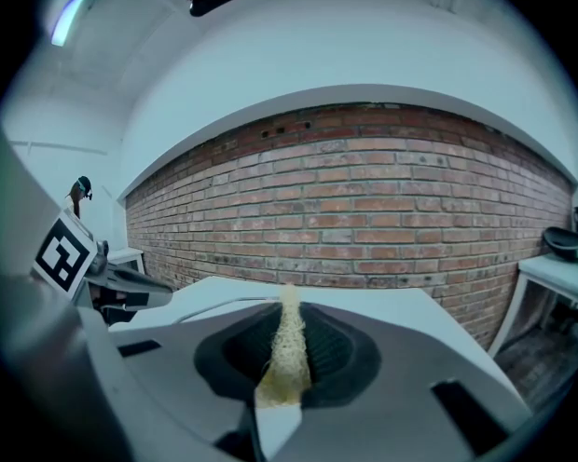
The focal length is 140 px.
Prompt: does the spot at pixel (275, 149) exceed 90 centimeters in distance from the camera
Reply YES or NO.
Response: NO.

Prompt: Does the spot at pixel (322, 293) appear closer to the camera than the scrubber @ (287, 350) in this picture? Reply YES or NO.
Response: NO.

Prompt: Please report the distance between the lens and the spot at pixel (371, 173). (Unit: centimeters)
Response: 44.8 centimeters.

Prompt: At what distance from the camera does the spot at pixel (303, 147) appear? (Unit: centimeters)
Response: 51.7 centimeters.

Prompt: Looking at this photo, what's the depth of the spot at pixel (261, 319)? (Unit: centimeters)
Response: 8.1 centimeters.

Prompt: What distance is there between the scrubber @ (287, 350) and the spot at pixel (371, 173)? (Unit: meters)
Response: 0.558 meters.

